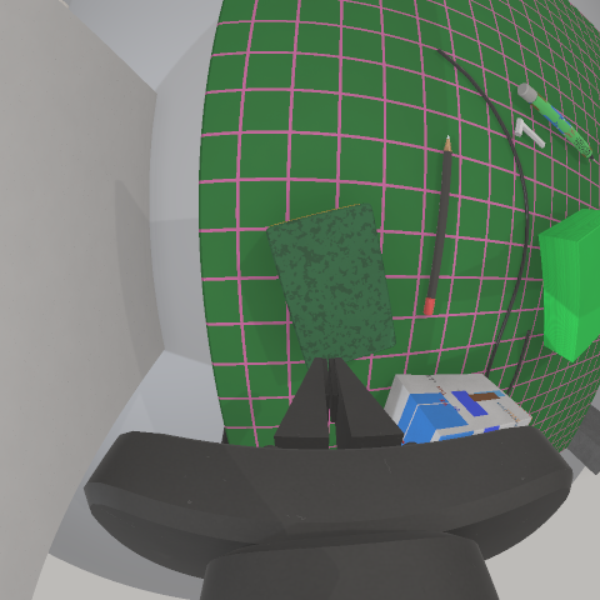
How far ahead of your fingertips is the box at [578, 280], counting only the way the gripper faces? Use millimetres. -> Approx. 42 mm.
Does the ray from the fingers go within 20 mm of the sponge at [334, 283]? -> Nope.
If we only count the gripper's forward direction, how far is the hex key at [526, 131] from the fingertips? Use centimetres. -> Approx. 8.0 cm.
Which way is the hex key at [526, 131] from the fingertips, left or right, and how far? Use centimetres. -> 17.5 cm right.
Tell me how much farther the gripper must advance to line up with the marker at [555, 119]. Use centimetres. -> Approx. 7.8 cm.
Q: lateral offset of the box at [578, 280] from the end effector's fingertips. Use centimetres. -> 21.6 cm right.
